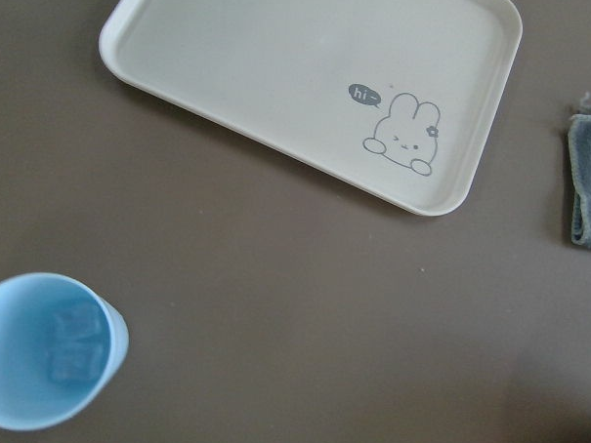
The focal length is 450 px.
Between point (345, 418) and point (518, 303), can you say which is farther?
point (518, 303)

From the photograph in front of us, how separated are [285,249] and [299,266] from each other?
16 millimetres

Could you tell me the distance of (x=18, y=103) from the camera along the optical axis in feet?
1.084

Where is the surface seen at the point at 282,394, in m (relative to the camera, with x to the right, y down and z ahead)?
(-0.009, 0.120, 0.311)

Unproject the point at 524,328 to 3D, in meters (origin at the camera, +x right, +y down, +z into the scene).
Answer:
(0.175, 0.082, 0.347)

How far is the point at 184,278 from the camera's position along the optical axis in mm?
319

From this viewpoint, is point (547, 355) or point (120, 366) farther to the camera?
point (547, 355)

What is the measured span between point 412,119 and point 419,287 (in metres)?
0.137

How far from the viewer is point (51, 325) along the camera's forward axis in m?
0.285

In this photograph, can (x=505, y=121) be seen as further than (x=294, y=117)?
Yes

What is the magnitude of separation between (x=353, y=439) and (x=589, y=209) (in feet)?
0.844

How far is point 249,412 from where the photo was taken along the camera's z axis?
306 millimetres

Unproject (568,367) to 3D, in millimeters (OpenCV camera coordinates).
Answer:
(208, 111, 345)

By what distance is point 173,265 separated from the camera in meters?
0.320

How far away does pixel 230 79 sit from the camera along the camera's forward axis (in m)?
0.358

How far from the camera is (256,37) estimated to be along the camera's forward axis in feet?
1.211

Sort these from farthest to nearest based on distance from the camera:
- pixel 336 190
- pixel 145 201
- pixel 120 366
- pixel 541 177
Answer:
pixel 541 177
pixel 336 190
pixel 145 201
pixel 120 366

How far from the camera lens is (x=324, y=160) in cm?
35.3

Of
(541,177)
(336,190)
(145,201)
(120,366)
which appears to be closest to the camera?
(120,366)

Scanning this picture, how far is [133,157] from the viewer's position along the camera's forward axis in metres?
0.334

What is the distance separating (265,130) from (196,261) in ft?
0.376

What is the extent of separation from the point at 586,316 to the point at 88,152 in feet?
1.318

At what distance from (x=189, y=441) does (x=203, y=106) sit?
240mm
